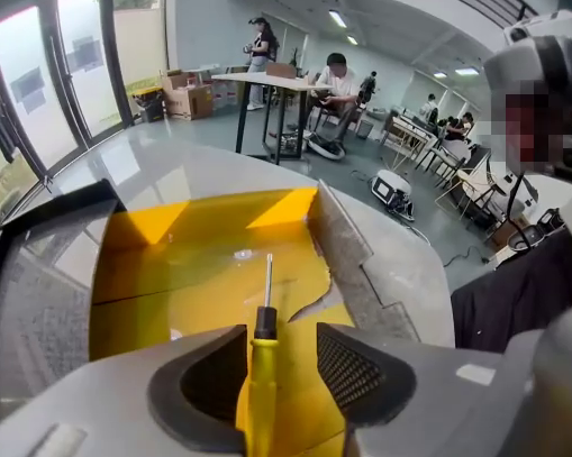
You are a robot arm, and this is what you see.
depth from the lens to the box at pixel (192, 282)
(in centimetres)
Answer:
roughly 13.7 cm
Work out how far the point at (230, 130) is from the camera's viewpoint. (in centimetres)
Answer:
roughly 202.5 cm
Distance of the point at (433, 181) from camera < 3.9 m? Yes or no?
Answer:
yes
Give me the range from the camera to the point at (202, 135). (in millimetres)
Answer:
roughly 1875 mm
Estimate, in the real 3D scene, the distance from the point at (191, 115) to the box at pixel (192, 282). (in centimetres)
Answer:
roughly 304.9 cm
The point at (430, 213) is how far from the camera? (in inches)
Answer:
roughly 61.5 in
